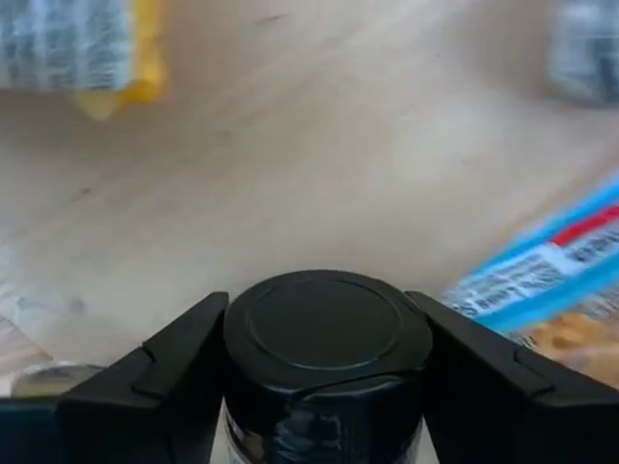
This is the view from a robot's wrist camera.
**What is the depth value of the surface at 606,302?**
10.5 centimeters

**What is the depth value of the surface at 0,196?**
9.2 centimeters

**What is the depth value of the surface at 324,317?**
8.7 centimeters

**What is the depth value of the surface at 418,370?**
7.8 centimeters

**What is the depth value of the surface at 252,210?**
11.1 centimeters

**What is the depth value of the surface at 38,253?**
9.9 centimeters

